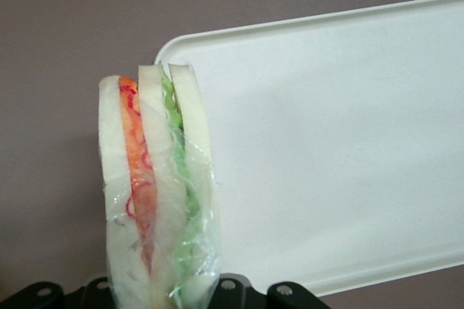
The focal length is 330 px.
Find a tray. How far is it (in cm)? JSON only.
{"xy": [330, 142], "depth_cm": 31.9}
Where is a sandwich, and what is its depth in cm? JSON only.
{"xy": [154, 201], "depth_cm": 12.5}
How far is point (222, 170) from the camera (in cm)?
31.1
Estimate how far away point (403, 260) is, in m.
0.331
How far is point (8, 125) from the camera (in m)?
0.295
